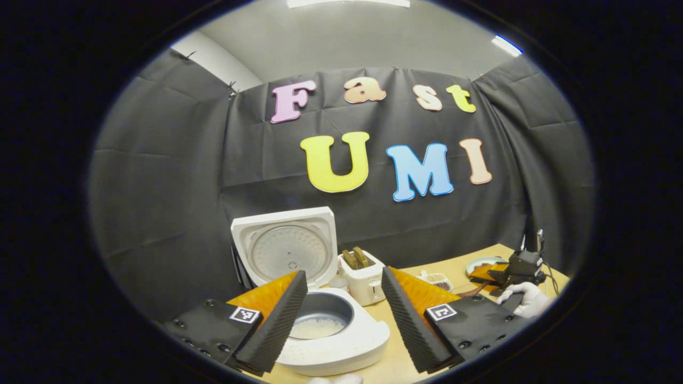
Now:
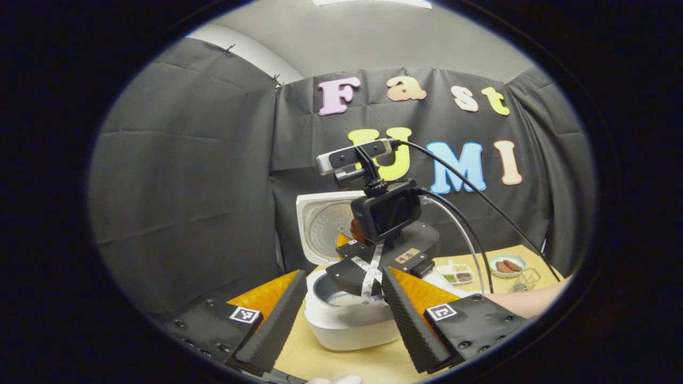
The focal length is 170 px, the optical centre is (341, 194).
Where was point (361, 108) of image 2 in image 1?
[315, 113]
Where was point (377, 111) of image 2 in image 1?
[332, 116]
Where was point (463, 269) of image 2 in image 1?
[439, 279]
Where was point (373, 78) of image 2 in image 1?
[330, 81]
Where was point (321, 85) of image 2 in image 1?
[275, 91]
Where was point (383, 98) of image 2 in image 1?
[339, 102]
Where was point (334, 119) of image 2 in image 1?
[286, 127]
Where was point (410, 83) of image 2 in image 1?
[369, 84]
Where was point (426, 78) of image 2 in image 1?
[387, 78]
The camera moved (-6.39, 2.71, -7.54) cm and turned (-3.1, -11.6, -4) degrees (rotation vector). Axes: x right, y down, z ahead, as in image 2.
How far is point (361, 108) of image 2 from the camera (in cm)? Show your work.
In image 1: (315, 113)
Lens distortion: too large to triangulate
Depth by eye ≈ 93.3 cm
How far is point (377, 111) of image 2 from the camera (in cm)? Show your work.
In image 1: (332, 116)
Lens distortion: too large to triangulate
Depth by eye ≈ 91.0 cm
